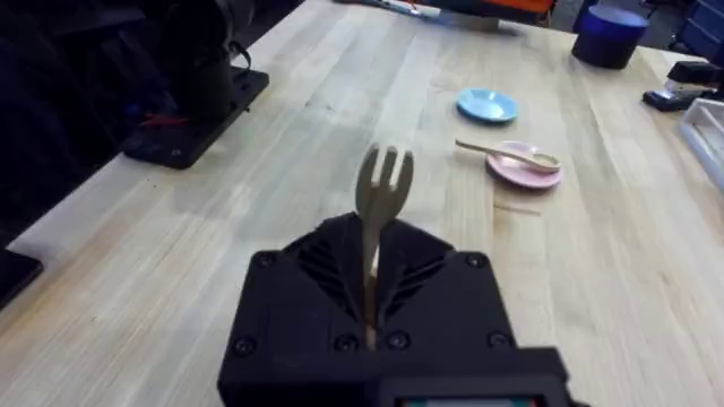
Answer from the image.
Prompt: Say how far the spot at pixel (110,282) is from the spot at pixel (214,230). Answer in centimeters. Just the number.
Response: 8.0

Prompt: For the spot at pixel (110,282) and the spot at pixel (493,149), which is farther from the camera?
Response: spot at pixel (493,149)

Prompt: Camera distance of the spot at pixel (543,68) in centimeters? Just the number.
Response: 66.5

